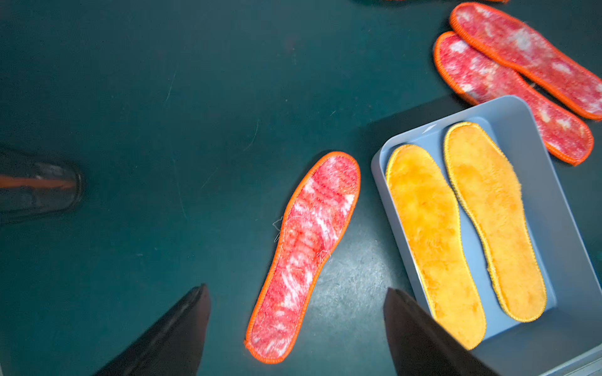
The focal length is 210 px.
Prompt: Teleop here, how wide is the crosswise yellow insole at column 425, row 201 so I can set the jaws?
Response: 6.0 cm.

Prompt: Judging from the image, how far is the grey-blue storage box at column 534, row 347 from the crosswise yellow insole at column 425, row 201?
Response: 19.1 cm.

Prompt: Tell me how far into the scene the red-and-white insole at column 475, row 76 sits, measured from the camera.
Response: 27.2 cm.

